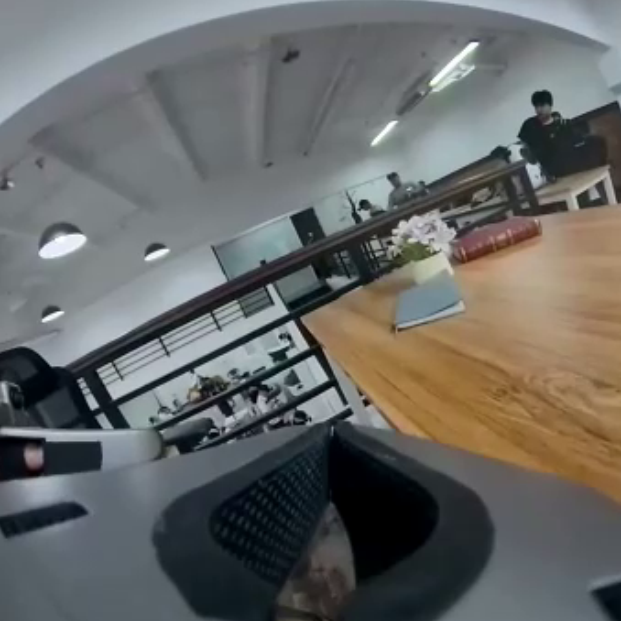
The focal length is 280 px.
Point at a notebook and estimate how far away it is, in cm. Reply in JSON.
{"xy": [436, 299], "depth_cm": 55.9}
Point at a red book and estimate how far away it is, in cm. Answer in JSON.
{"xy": [493, 239], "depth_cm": 75.2}
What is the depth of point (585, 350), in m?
0.249
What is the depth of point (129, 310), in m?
4.832
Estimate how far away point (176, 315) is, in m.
0.972
